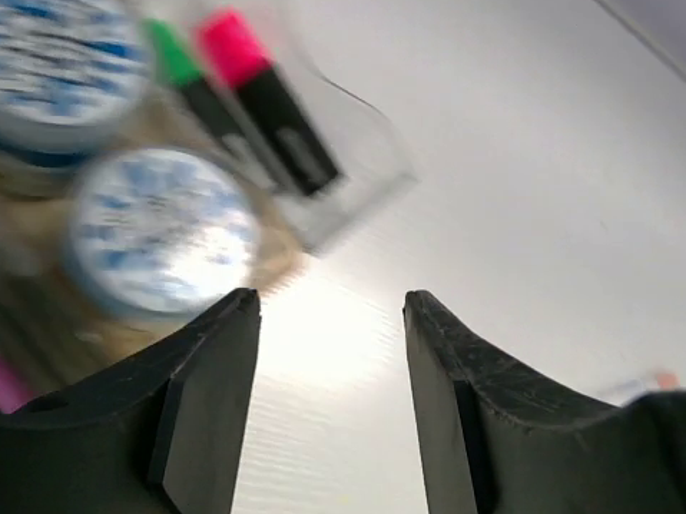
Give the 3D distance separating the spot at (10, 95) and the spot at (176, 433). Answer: distance from the spot at (10, 95) to the spot at (176, 433) is roughly 143 mm
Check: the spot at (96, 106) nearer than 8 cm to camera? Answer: no
